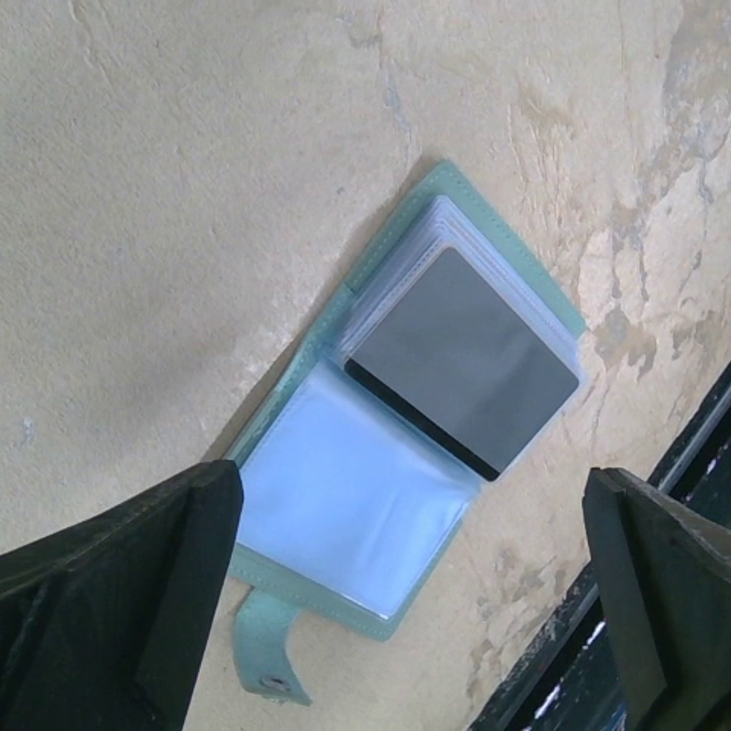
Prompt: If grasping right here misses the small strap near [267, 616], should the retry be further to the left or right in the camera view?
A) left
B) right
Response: A

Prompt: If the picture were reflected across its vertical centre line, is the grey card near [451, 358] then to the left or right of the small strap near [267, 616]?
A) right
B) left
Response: B

